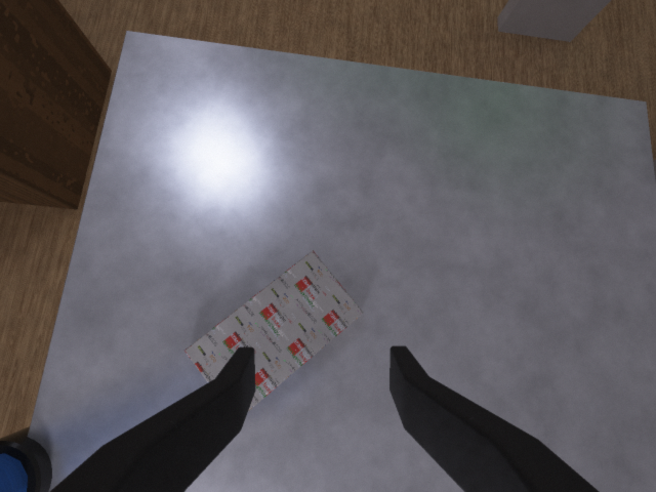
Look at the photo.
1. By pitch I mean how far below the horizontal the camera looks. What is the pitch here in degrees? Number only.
77
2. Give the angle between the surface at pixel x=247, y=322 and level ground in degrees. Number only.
0
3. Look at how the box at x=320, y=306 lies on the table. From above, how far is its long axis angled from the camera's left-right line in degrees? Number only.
39
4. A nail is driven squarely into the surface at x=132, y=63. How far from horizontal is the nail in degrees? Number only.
90
